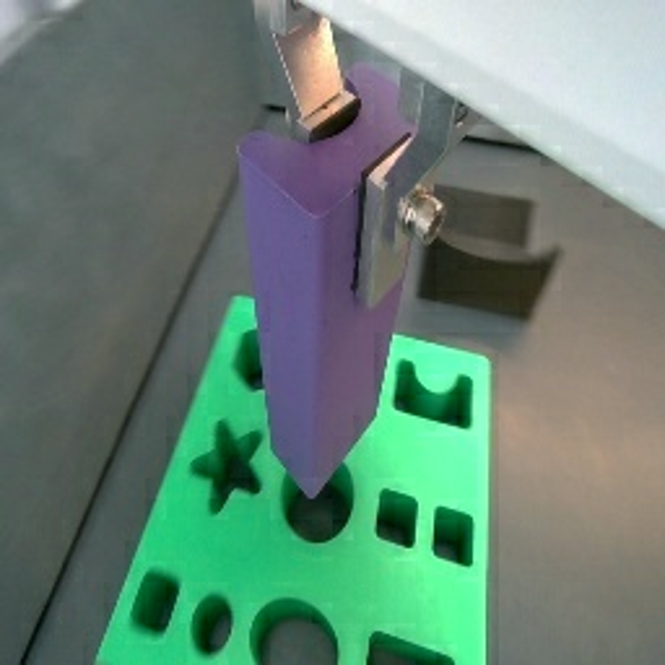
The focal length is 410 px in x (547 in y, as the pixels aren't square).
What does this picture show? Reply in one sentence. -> A metal gripper holds a long purple block above a green board with variously shaped holes, on a grey surface.
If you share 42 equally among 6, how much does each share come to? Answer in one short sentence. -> Each share comes to 7.
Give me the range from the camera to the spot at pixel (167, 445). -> 36.3 centimeters
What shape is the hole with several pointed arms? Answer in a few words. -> A five-pointed star
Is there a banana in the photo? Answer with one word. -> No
